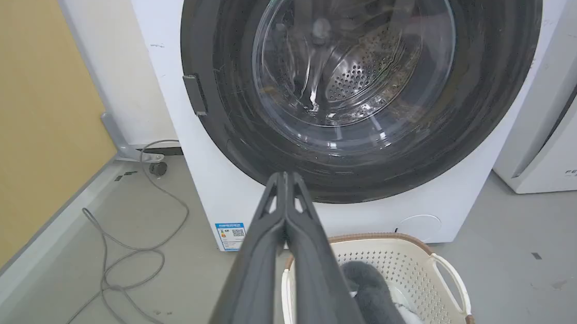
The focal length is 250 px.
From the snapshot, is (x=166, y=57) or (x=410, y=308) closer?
(x=166, y=57)

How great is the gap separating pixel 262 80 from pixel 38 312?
0.80 m

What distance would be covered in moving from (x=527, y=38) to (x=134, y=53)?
105.0cm

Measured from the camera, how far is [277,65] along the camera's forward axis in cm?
41.4

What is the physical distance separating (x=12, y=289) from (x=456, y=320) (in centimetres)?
107.9

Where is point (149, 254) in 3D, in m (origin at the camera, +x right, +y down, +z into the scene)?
(-0.404, 0.269, 0.717)

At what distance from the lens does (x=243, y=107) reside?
408mm

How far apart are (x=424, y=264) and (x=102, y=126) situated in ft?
3.75

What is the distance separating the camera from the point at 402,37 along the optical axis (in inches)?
15.54

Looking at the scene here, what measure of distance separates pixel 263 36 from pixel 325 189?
28.1 cm

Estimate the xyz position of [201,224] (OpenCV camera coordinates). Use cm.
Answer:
(-27.4, 19.9, 78.8)

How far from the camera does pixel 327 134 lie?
492mm

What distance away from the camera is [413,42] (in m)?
0.39

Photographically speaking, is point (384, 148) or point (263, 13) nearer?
point (263, 13)

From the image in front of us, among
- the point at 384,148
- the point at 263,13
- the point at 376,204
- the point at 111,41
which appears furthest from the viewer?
the point at 111,41

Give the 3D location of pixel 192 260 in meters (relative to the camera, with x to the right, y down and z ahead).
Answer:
(-0.266, 0.273, 0.689)

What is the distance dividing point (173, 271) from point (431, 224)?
66.9 cm

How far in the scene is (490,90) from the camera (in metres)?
0.36

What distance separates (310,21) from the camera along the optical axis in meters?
0.38

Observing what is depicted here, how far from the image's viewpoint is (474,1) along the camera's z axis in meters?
0.31

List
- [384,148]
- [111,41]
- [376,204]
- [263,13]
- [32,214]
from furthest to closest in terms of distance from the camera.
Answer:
1. [111,41]
2. [32,214]
3. [376,204]
4. [384,148]
5. [263,13]

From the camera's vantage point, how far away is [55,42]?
29.98 inches

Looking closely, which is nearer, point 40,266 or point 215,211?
point 215,211
